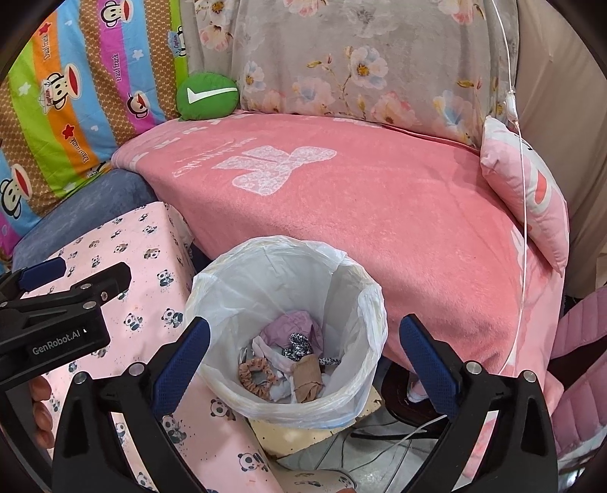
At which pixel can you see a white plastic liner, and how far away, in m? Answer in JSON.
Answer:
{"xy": [364, 303], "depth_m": 0.278}

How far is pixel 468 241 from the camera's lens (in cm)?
31.9

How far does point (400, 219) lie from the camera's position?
0.36 meters

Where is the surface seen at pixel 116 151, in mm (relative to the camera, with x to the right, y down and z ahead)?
(-895, -493, 767)

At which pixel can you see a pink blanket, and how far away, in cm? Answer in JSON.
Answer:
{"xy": [379, 209], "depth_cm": 37.6}

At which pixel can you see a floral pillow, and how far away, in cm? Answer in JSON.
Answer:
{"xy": [360, 68], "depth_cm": 63.1}

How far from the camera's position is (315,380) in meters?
0.34

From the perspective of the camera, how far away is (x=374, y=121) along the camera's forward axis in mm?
788

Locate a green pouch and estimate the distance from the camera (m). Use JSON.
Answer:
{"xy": [206, 96], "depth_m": 0.928}

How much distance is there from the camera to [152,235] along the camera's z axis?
1.302ft

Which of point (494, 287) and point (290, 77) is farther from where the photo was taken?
point (290, 77)

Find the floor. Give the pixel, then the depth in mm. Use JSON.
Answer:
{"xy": [379, 447], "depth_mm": 645}

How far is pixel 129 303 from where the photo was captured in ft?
0.92

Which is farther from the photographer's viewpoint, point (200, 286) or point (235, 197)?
point (235, 197)

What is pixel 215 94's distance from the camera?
0.94m

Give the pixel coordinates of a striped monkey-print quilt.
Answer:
(76, 94)

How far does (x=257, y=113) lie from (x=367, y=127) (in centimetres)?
62.3

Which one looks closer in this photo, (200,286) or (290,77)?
(200,286)

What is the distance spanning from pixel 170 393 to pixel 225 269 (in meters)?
0.27

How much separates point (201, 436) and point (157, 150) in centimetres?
86.5

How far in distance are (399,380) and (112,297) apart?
55.9cm

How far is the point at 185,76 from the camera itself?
34.52 inches

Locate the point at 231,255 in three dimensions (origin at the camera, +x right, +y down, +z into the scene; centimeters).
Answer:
(-10.5, -0.1, 32.7)
